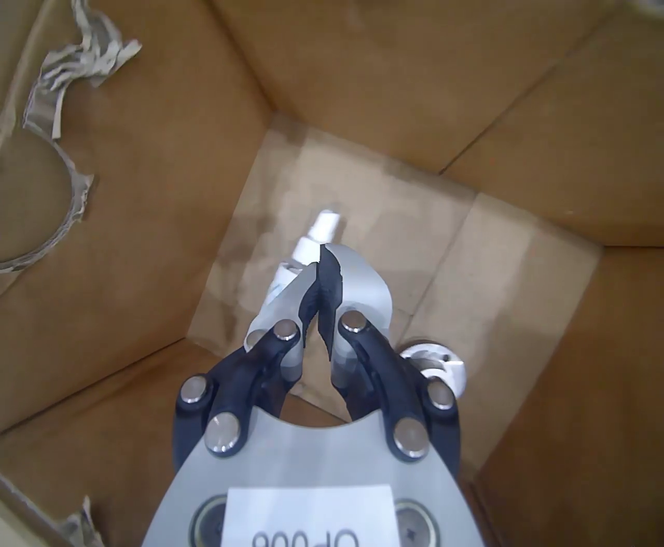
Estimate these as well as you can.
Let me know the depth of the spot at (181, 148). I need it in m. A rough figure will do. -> 0.13 m
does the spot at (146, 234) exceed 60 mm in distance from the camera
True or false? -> True
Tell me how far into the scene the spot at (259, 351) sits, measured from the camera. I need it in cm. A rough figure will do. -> 8 cm
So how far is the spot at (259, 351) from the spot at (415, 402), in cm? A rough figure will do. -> 5 cm
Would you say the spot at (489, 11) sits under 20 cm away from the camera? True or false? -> True
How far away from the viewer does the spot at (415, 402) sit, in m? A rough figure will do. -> 0.06 m
